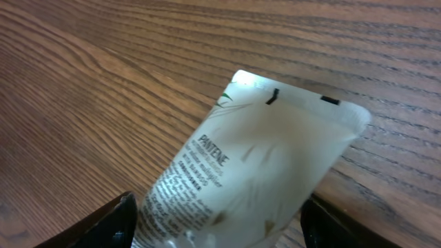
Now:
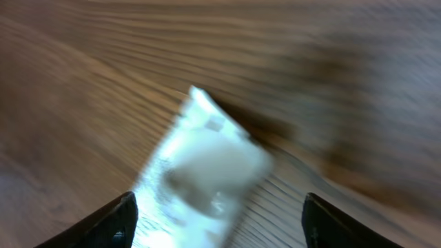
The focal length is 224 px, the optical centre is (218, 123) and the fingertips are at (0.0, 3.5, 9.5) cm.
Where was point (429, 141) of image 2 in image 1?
out of view
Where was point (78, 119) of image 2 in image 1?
[76, 123]
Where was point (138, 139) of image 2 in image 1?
[154, 151]
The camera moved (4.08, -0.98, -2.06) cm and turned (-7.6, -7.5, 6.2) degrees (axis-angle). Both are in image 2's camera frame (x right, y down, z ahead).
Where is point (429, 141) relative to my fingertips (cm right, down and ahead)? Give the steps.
Same point in image 1: out of view, so can't triangulate
Estimated depth: about 9.0 cm
Right of the camera = (x - centre x) * depth / focal length = (429 - 218) * 9.0 / 224 = 8.5 cm
Down from the camera = (y - centre y) * depth / focal length = (141 - 123) * 9.0 / 224 = 0.7 cm
Offset = (right, down, depth) - fingertips = (8.5, 0.7, 9.0) - (0.0, 3.5, 9.5) = (8.5, -2.8, -0.5) cm
Between the fingers? no
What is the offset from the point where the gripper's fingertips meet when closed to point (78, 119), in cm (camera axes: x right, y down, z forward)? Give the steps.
Same point in image 1: (76, 123)
Lens distortion: small
With the camera's turn undone = (76, 123) rotated by (7.6, 7.5, -6.2) degrees = (113, 107)
Parallax in x = 113 - 78 = 35 px
Pixels from centre = 113 - 218 = -105 px
Depth = (focal length * move right - pixels from centre * move ahead) / parallax = (224 * 4.08 - (-105) * (-2.06)) / 35 = (913.92 - 216.3) / 35 = 697.62 / 35 = 19.9 cm
Right of the camera: about -12.6 cm
Down from the camera: about -0.3 cm
Offset = (right, down, depth) - fingertips = (-12.6, -0.3, 19.9) - (0.0, 3.5, 9.5) = (-12.6, -3.8, 10.4) cm
Between the fingers? no
